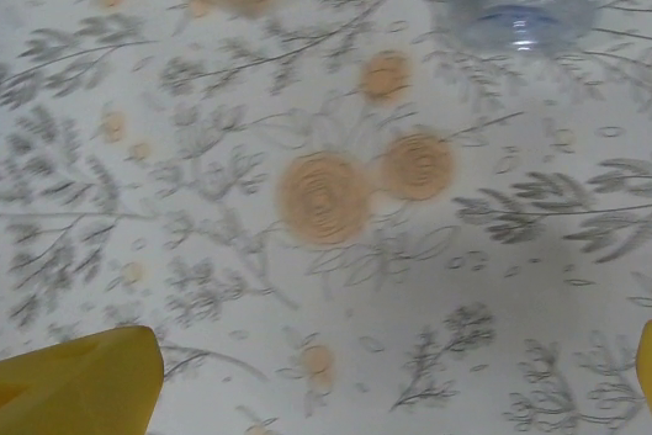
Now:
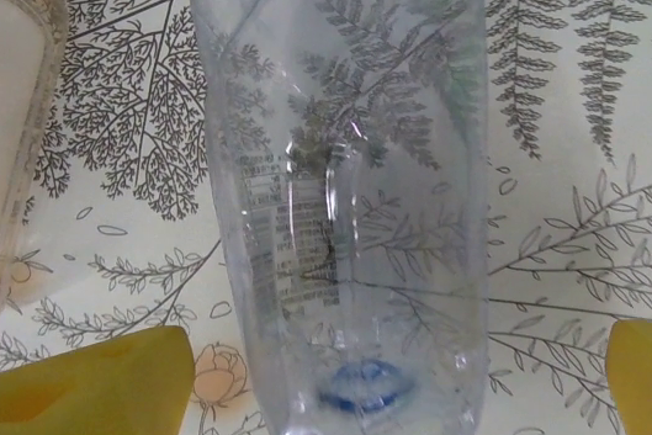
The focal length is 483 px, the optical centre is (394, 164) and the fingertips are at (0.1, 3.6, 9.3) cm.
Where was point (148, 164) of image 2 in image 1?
out of view
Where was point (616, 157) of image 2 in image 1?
out of view
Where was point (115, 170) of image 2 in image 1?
out of view
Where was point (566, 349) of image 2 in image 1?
[645, 67]
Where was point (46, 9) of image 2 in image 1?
out of view
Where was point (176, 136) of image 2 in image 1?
out of view
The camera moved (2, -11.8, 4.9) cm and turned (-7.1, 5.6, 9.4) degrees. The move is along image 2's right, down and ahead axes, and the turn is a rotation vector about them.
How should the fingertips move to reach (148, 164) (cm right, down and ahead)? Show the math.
In image 1: out of view, so can't triangulate
Depth by eye ~ 13.4 cm
Right of the camera = (x - centre x) * depth / focal length = (148 - 394) * 13.4 / 483 = -6.8 cm
Down from the camera = (y - centre y) * depth / focal length = (164 - 164) * 13.4 / 483 = 0.0 cm
Offset = (right, down, depth) - fingertips = (-6.8, 0.0, 13.4) - (0.1, 3.6, 9.3) = (-6.9, -3.6, 4.1) cm
Would the fingertips close on that exact spot? no
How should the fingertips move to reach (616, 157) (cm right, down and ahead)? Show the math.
In image 1: out of view, so can't triangulate
Depth by eye ~ 12.0 cm
Right of the camera = (x - centre x) * depth / focal length = (616 - 394) * 12.0 / 483 = 5.5 cm
Down from the camera = (y - centre y) * depth / focal length = (157 - 164) * 12.0 / 483 = -0.2 cm
Offset = (right, down, depth) - fingertips = (5.5, -0.2, 12.0) - (0.1, 3.6, 9.3) = (5.4, -3.8, 2.7) cm
Would the fingertips close on that exact spot? no
